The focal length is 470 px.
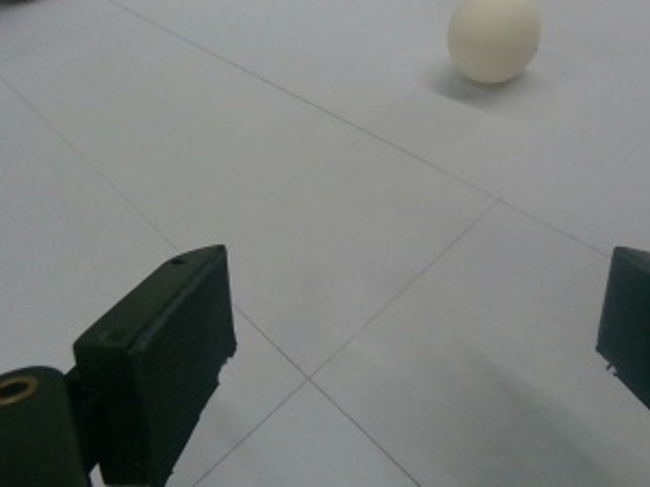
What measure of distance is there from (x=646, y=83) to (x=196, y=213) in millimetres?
201

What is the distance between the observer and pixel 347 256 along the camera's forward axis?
0.162m

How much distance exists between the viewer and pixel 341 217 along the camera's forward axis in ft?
0.570

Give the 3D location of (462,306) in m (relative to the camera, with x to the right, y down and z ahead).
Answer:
(0.042, 0.019, 0.140)

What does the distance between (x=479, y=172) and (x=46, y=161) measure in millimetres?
194

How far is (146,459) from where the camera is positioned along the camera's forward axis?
69 millimetres

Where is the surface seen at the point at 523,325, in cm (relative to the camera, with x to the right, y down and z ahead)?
(5.8, 2.4, 13.2)

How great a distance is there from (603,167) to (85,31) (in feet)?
1.039

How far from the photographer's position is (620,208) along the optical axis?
153 millimetres

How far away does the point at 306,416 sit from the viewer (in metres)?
0.128

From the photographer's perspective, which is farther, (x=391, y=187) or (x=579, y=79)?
(x=579, y=79)

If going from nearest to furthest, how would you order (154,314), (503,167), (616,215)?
1. (154,314)
2. (616,215)
3. (503,167)

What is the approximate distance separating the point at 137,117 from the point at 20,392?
7.85 inches

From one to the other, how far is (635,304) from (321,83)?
190mm

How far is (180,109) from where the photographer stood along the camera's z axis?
0.240 metres

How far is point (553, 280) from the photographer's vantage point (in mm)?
140

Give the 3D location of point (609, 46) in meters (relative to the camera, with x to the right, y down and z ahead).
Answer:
(0.140, -0.097, 0.218)

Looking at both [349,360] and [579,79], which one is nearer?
[349,360]

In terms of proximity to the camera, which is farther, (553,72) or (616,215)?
(553,72)

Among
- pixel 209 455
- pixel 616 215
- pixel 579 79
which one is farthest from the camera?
pixel 579 79

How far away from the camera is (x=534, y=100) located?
0.200m

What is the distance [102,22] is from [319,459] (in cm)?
32.1

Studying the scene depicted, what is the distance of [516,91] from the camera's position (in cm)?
20.6
